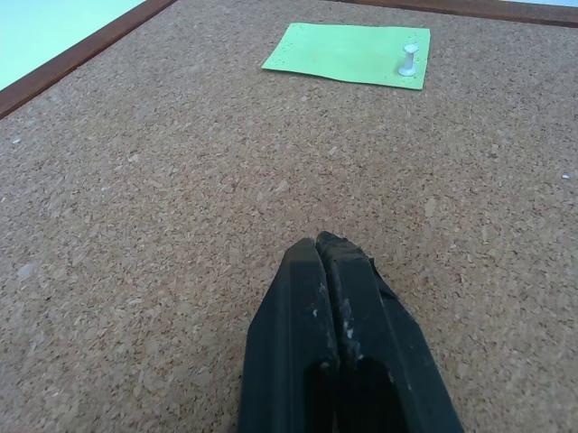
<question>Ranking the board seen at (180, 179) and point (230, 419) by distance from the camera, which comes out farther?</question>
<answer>the board seen at (180, 179)</answer>
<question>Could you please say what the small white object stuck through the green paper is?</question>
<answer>A push pin</answer>
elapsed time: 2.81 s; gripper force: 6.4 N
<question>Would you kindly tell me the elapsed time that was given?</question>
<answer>2.81 s</answer>
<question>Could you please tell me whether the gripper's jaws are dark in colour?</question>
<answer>Yes, they are.</answer>
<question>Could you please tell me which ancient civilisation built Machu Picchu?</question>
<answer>The Inca</answer>
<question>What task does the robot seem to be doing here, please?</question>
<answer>Possibly pinning or unpinning a note</answer>
